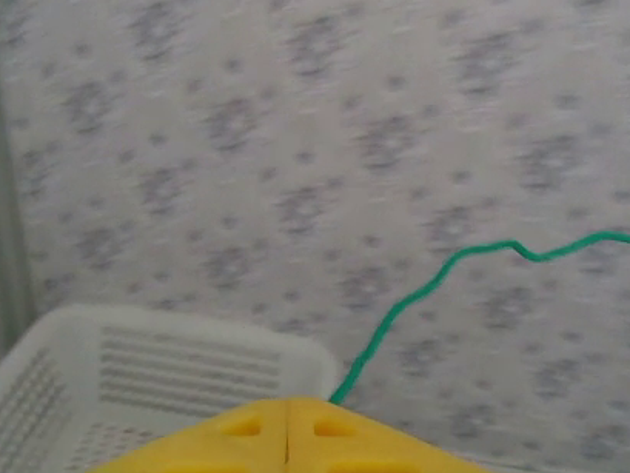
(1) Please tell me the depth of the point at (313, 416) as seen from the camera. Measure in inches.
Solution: 3.3 in.
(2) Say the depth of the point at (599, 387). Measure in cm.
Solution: 53.3 cm.
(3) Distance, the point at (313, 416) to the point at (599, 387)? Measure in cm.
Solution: 52.0 cm.
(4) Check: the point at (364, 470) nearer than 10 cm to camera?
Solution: Yep.
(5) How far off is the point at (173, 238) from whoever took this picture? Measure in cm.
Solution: 50.7 cm.
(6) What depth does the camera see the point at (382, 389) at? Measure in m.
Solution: 0.563 m.
